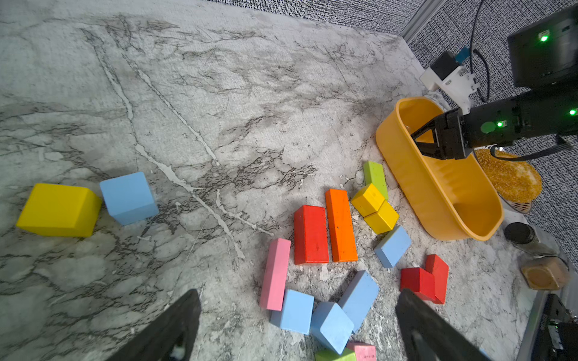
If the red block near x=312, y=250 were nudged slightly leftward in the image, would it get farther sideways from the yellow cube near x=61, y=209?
No.
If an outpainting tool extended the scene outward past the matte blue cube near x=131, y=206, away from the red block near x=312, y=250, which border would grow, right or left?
Left.
